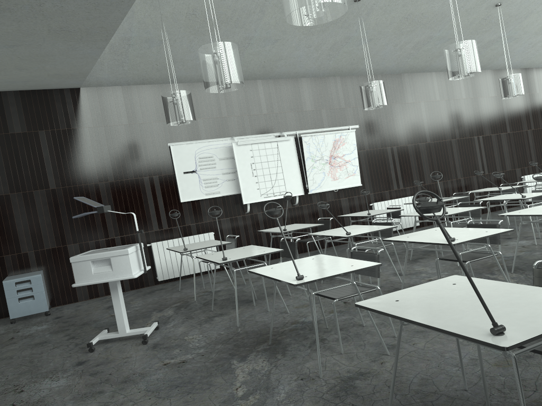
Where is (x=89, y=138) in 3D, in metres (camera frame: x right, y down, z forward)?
(-2.82, -1.01, 7.28)

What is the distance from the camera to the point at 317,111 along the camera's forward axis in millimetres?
8967

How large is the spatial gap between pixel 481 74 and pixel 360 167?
4099 mm

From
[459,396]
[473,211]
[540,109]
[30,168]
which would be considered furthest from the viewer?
[540,109]

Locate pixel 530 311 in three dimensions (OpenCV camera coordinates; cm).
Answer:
(105, 44, 189)

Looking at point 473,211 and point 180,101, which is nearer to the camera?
point 180,101

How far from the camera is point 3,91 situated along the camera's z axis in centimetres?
685

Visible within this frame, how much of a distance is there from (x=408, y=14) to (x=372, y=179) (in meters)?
3.13

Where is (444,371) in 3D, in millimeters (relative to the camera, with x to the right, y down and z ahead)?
(1095, 1065, 2966)

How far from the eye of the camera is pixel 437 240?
12.9ft

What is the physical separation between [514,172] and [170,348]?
9.71 metres

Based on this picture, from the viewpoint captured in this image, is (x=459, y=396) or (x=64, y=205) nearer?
(x=459, y=396)

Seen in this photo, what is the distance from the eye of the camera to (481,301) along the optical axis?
174cm

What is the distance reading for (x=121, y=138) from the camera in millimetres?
7473

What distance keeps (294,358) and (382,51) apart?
681 centimetres

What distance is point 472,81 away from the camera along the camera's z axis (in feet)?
35.0

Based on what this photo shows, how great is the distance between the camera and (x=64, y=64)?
4862 mm

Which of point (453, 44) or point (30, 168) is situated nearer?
point (453, 44)

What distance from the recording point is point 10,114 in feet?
22.5

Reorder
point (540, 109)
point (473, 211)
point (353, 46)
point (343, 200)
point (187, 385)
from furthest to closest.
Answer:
point (540, 109) → point (343, 200) → point (353, 46) → point (473, 211) → point (187, 385)

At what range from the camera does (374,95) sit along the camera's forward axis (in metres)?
6.83

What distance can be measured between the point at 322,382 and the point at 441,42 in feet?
25.8

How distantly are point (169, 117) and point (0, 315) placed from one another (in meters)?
3.90
